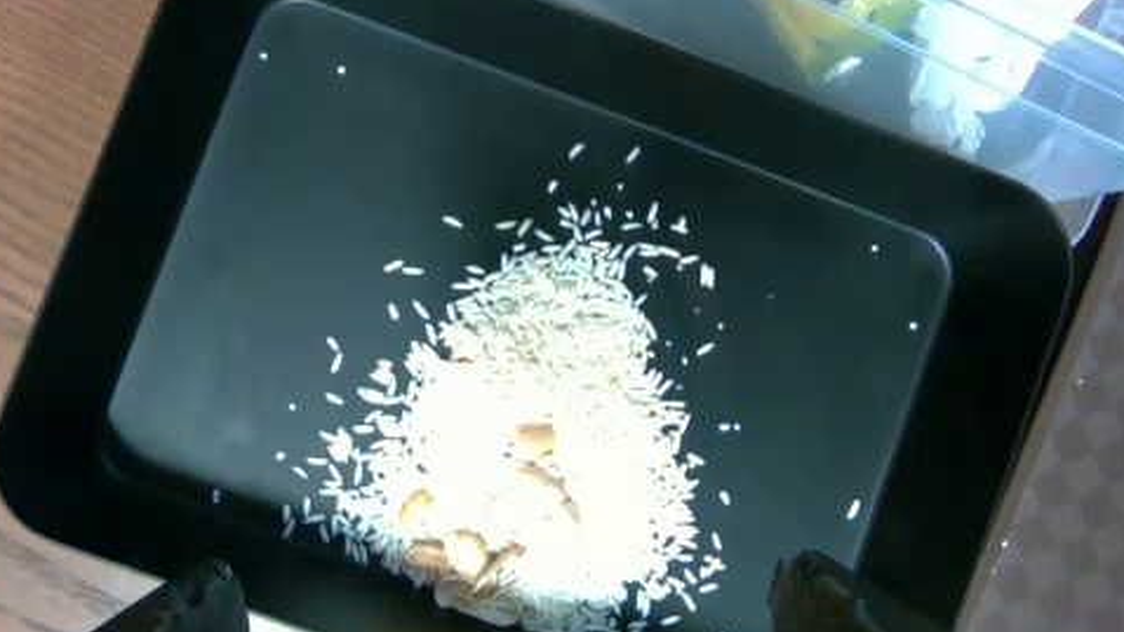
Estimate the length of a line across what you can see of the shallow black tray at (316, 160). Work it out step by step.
Real size ≈ 27.2 cm
Edge pixels: (89, 190), (983, 530)
Size in the image = √((983 − 89)² + (530 − 190)²) = 956 px
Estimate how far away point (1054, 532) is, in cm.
25.6
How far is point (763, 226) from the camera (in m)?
0.25
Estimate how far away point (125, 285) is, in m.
0.23
